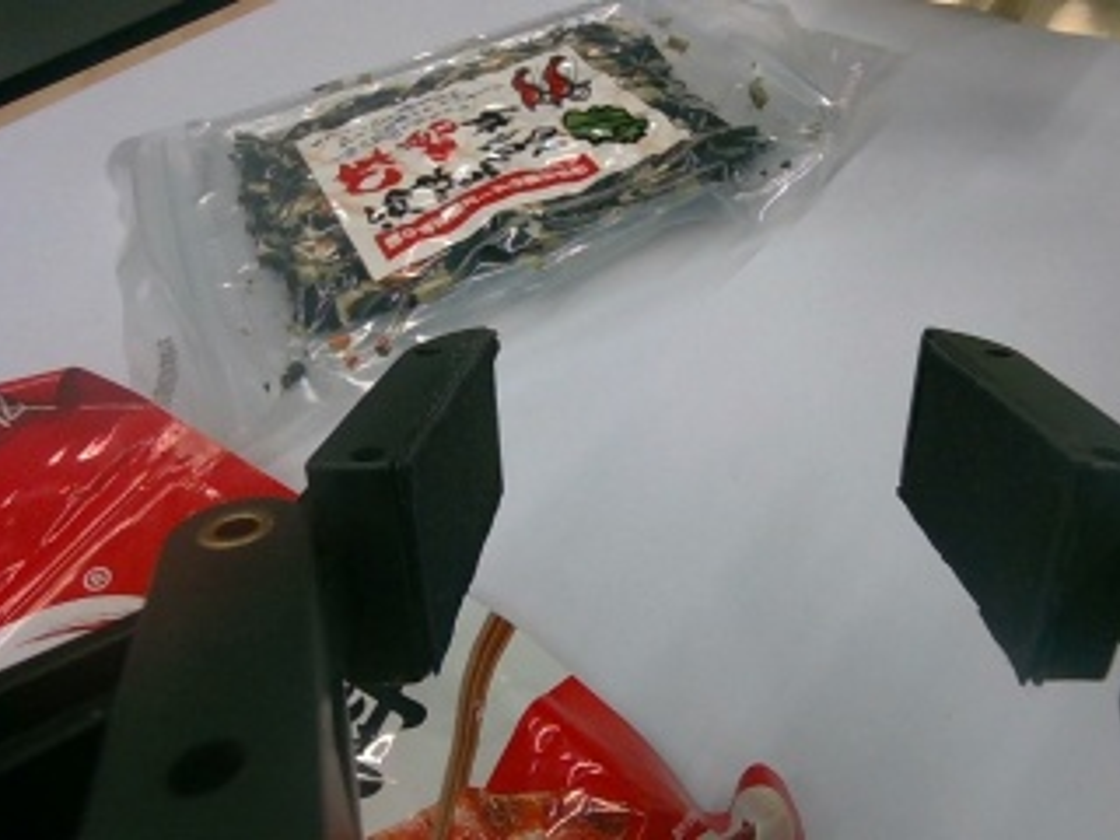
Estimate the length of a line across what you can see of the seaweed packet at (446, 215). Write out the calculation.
Physical size ≈ 26.3 cm
Edges: (127, 309), (856, 95)
Size in pixels = √((856 - 127)² + (309 - 95)²) = 760 px
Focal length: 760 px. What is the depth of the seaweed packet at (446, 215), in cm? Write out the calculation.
Depth = focal length · physical size / size in pixels = 760 · 26.3 / 760 = 26.3 cm
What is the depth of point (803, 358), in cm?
22.0
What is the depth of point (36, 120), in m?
0.345
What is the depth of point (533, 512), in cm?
19.4
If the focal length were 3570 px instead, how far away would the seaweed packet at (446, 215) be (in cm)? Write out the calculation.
Depth = focal length · physical size / size in pixels = 3570 · 26.3 / 760 = 123.5 cm
